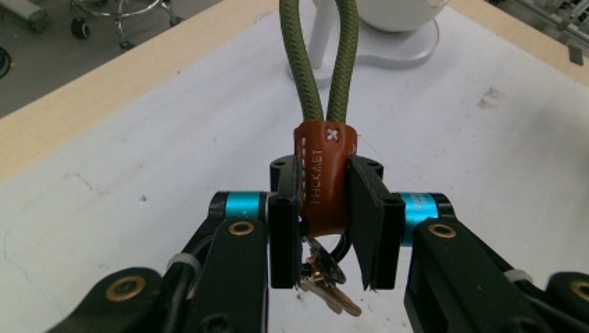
The spot at pixel column 27, row 85 is at a depth of 100.8 centimetres.
Along the optical axis, the spot at pixel column 261, row 124 is offset behind the spot at pixel column 210, row 197 by 4.7 centimetres.
The distance of the spot at pixel column 284, row 314 from the spot at pixel column 243, row 188 is about 11.2 centimetres.
Compared with the spot at pixel column 284, row 314, the spot at pixel column 561, row 142 is farther from the lens by 14.0 centimetres.
In this image, the depth of the spot at pixel column 254, row 201 is roughly 8.1 centimetres.
The distance from the camera to the spot at pixel column 243, row 188 is 27.8 centimetres.
A straight line from the spot at pixel column 261, row 124 to the spot at pixel column 210, row 197 would be 9.5 centimetres long.
The estimated distance from the spot at pixel column 27, row 85 to the spot at pixel column 254, row 201 is 131.6 centimetres.
